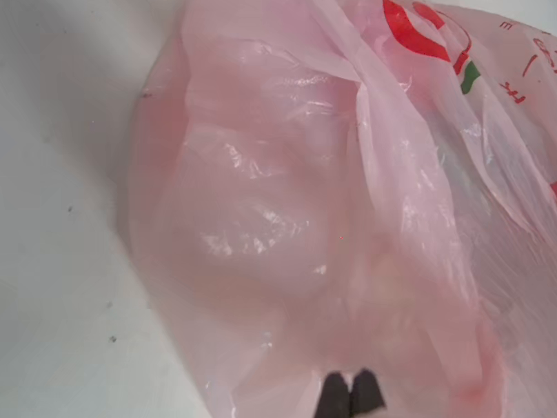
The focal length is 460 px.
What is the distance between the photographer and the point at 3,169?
0.164 metres

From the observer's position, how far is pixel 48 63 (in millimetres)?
171

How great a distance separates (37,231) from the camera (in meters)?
0.170

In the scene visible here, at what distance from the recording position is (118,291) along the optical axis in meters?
0.185

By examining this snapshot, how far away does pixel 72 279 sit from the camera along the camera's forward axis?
176mm

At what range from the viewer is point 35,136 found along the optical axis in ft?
0.554
